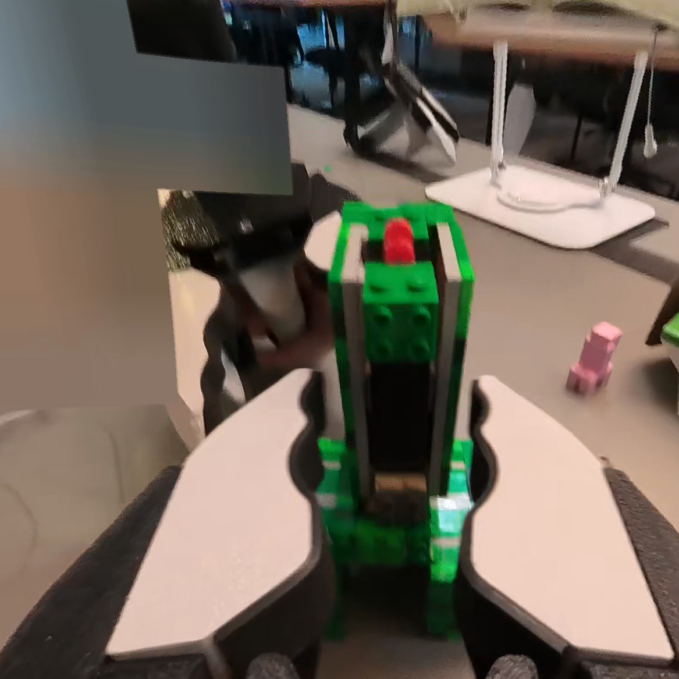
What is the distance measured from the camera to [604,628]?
2.13 inches

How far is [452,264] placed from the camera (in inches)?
4.39

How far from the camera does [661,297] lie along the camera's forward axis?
0.366m

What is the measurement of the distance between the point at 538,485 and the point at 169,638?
6.4 cm

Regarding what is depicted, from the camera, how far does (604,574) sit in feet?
0.202

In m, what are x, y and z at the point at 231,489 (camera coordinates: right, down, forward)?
(-0.019, 0.028, 0.086)

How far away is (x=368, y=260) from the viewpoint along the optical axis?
0.127 metres

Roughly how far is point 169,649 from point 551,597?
5.3 cm

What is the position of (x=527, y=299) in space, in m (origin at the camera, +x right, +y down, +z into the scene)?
(0.159, -0.030, 0.379)

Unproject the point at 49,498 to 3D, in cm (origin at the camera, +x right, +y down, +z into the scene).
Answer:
(-14.5, 8.5, 25.1)

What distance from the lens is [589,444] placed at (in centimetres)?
24.3

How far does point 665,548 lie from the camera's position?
65 millimetres

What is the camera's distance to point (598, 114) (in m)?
1.753

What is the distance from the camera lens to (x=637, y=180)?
2445 millimetres
